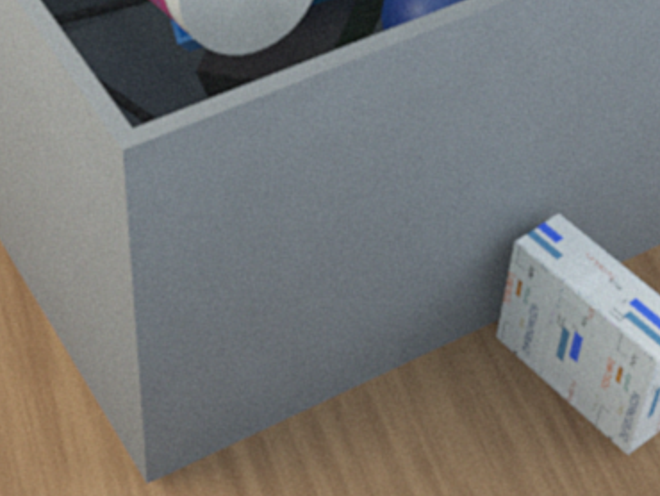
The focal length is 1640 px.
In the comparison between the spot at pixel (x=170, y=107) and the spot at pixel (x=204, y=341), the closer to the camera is the spot at pixel (x=204, y=341).
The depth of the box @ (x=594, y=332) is 74.4 cm.
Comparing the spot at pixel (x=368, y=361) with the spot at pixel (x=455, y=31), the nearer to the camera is the spot at pixel (x=455, y=31).
